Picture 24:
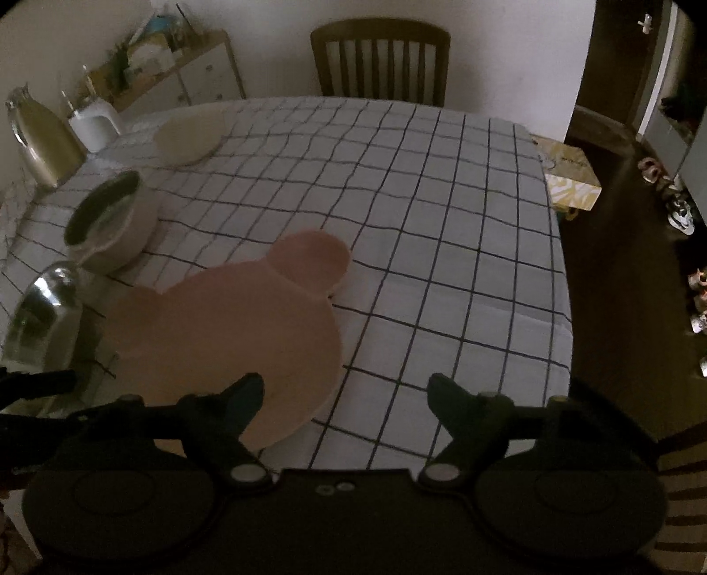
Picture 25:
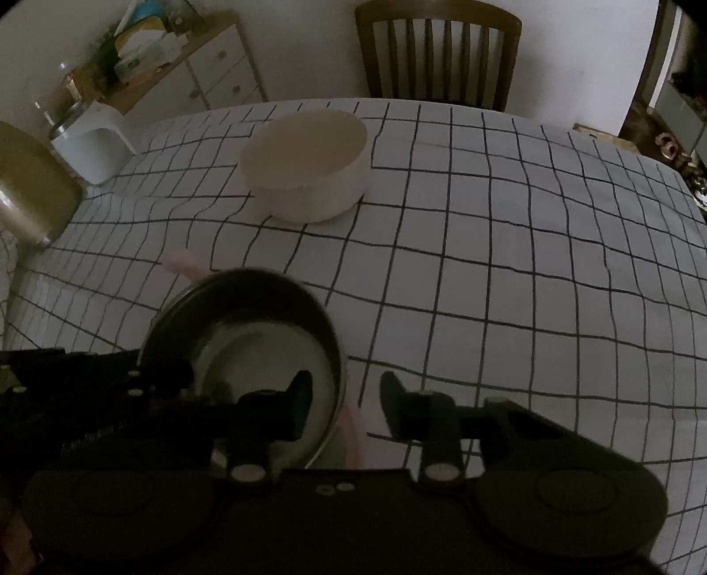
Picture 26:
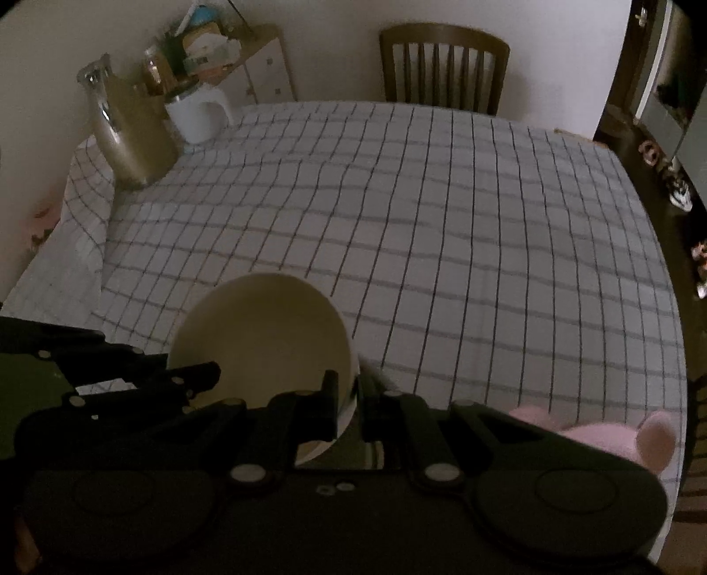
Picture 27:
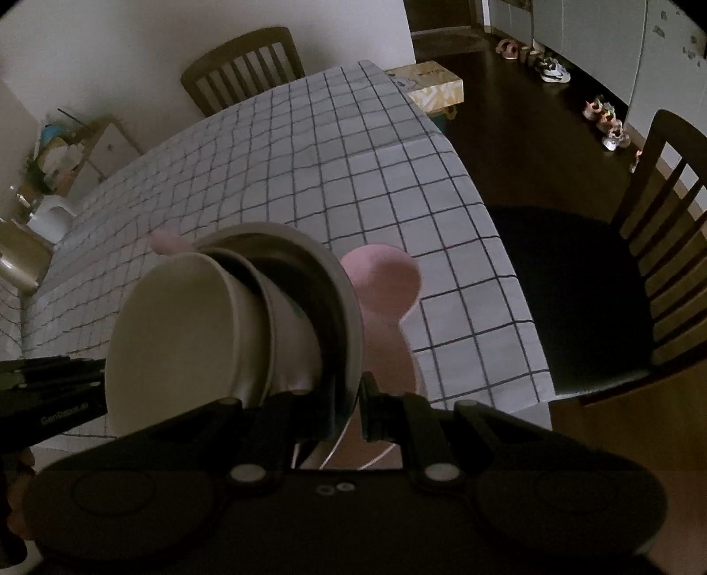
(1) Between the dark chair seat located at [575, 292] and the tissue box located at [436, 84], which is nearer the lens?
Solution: dark chair seat
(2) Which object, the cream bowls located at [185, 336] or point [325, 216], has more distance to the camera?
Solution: point [325, 216]
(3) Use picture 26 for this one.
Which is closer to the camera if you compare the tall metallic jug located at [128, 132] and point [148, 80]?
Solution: tall metallic jug located at [128, 132]
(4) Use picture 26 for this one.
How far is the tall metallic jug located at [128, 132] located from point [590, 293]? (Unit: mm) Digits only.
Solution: 792
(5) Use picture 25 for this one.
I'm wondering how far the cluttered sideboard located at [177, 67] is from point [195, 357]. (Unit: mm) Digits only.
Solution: 802
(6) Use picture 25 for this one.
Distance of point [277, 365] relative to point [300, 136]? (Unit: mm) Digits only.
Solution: 211
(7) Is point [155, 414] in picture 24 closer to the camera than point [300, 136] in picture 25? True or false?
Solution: true
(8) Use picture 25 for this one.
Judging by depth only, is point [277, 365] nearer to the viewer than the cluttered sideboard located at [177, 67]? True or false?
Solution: true
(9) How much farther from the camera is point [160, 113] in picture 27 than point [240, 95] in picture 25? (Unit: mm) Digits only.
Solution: 213
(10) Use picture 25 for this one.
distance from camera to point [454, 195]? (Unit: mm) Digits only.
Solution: 274
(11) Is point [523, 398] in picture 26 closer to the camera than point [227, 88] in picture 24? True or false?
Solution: true
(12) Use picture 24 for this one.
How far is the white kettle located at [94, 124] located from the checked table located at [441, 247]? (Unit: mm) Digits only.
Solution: 765
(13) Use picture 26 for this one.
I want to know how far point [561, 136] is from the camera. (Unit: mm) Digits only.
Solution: 497
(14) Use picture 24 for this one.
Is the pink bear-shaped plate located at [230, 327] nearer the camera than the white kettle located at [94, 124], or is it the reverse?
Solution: pink bear-shaped plate
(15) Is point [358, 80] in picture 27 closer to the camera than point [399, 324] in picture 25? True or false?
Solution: false
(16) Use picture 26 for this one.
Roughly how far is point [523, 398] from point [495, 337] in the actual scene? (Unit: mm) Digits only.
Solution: 75
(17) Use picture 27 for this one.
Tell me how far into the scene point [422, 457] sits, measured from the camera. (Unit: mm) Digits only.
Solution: 61
